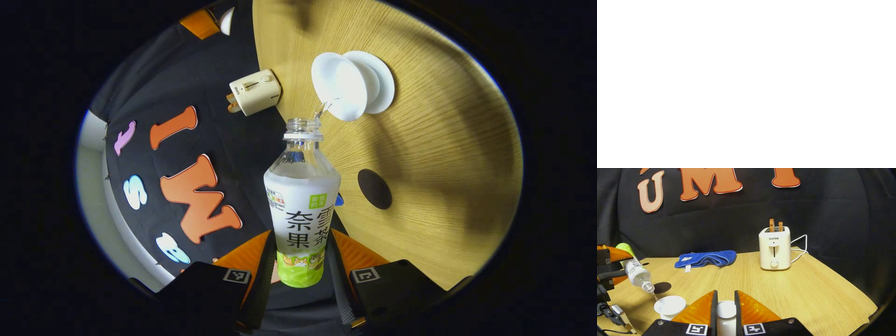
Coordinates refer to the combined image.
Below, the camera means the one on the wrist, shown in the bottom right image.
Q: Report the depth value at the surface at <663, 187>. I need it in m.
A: around 0.552 m
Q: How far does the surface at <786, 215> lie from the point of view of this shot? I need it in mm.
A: around 586 mm
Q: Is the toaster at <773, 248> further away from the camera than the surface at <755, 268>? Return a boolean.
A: false
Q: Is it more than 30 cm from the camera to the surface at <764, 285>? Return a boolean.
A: true
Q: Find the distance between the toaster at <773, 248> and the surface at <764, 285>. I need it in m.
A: around 0.149 m
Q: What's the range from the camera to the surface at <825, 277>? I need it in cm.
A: around 34.3 cm
